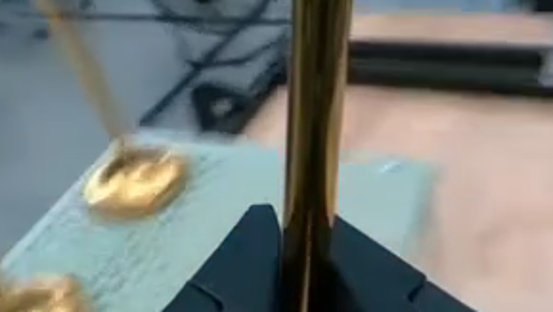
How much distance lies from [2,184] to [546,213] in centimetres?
206.7

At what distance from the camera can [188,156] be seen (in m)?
0.400

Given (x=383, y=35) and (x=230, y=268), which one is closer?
(x=230, y=268)

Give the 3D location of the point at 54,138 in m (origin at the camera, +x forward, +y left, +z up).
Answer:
(2.367, 0.873, 0.067)

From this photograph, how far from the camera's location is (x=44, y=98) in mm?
2642

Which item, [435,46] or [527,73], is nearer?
[527,73]

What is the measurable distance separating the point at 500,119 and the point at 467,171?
82mm

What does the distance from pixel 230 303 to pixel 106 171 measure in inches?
13.03

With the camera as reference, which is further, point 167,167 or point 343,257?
point 167,167

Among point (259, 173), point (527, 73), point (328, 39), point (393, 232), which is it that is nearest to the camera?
point (328, 39)

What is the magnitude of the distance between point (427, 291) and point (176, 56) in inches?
107.07

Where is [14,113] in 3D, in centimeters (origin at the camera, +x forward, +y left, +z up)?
(258.4, 113.6, 18.1)

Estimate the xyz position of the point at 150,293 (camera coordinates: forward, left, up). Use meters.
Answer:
(0.314, 0.064, -0.070)

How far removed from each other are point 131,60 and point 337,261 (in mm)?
2807

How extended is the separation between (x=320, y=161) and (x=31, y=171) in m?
2.320

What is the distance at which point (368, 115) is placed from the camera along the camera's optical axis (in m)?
0.641

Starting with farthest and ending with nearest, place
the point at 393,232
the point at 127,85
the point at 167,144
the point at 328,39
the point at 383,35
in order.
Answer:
1. the point at 127,85
2. the point at 383,35
3. the point at 167,144
4. the point at 393,232
5. the point at 328,39

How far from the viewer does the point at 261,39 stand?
269.4 centimetres

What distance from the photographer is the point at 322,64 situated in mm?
74

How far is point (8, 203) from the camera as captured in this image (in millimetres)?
2087

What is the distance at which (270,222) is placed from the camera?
0.096 m

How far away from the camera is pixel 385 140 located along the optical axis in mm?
604

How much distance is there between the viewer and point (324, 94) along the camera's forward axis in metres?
0.075
